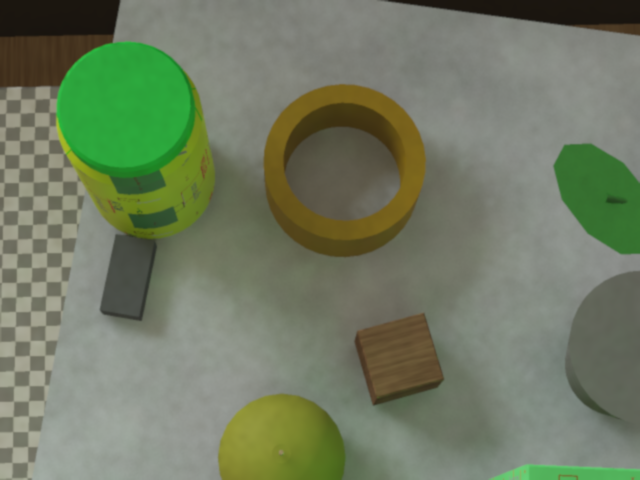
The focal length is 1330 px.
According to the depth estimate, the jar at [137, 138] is 0.719 meters from the camera.
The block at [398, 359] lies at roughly 0.802 meters from the camera.
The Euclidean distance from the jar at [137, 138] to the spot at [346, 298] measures 0.199 meters.
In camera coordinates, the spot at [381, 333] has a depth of 0.805 meters.
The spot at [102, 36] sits 1.571 meters from the camera.
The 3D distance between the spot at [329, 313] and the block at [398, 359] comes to 0.069 meters.
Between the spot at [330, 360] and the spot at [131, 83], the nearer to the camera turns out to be the spot at [131, 83].
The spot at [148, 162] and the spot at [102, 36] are 0.893 meters apart.
